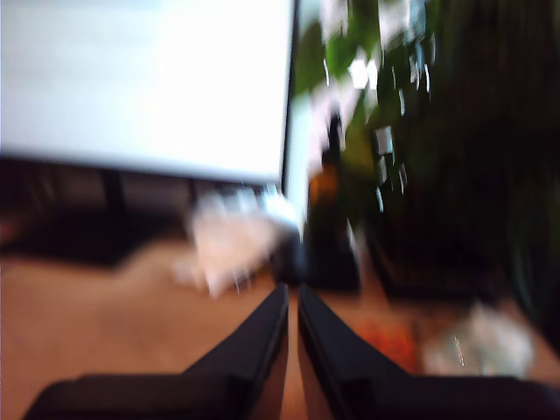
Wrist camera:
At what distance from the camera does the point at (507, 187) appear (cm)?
That's 45.0 centimetres.
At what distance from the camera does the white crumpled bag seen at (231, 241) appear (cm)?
That's 45.9 centimetres.
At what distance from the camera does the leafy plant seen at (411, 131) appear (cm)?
That's 43.9 centimetres.
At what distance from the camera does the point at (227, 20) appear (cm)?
That's 39.6 centimetres.
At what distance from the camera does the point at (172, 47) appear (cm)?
That's 41.5 centimetres.
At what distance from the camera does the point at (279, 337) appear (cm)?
That's 10.2 centimetres.
